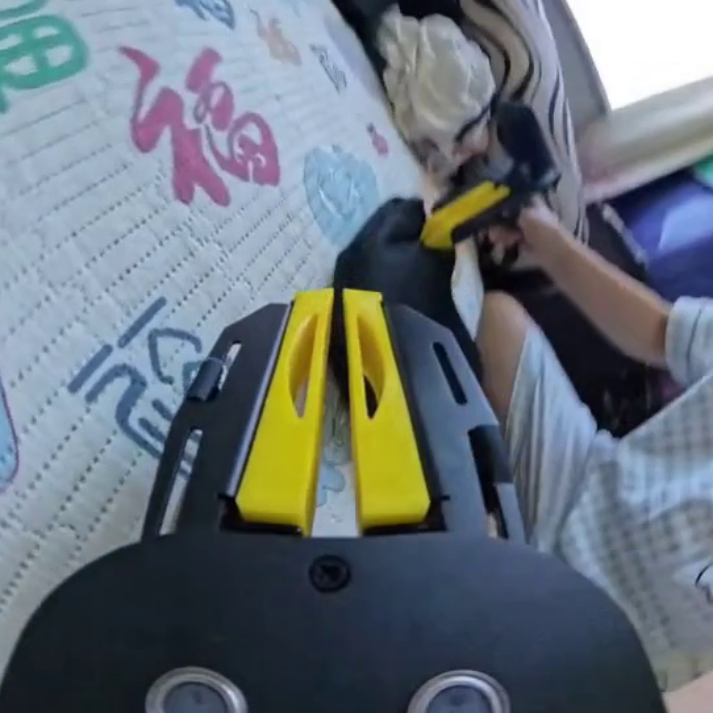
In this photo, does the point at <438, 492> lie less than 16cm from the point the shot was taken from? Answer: Yes
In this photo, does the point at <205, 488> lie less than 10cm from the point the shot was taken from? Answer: Yes
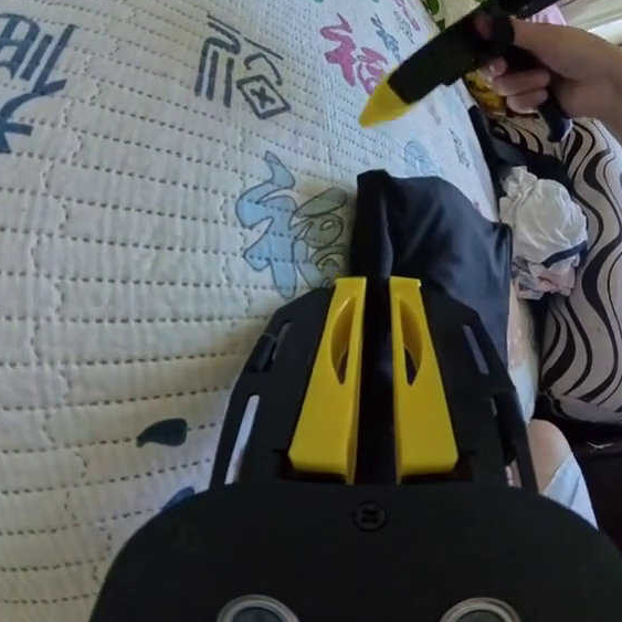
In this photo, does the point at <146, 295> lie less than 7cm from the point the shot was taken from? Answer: No
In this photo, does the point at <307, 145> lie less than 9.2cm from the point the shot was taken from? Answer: No
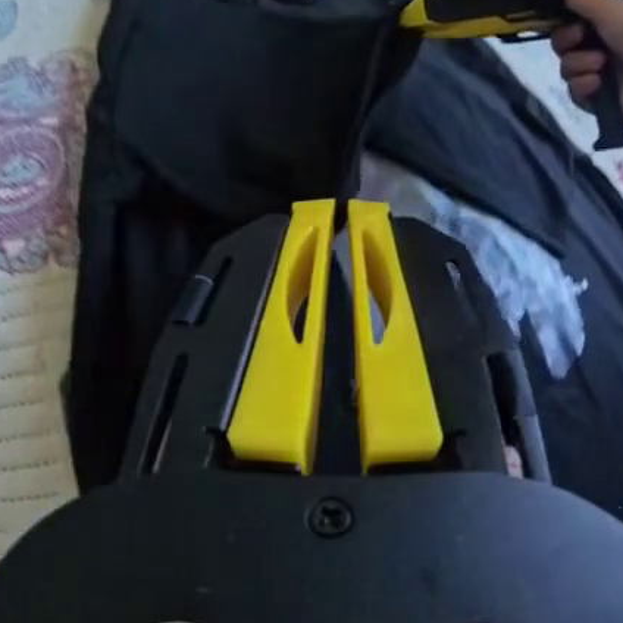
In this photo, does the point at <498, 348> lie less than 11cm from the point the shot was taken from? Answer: Yes
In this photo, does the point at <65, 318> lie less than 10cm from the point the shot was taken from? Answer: No
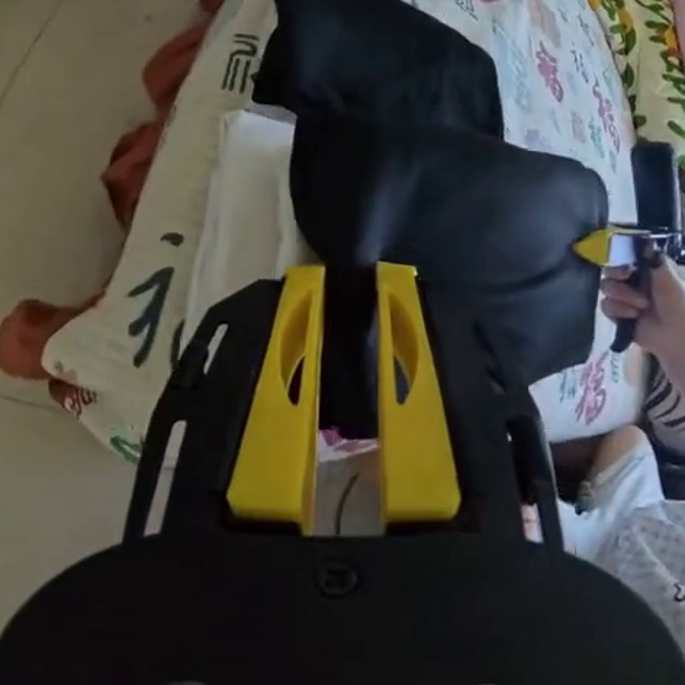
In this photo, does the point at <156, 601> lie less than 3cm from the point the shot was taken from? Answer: No
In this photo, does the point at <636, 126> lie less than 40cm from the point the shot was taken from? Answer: No
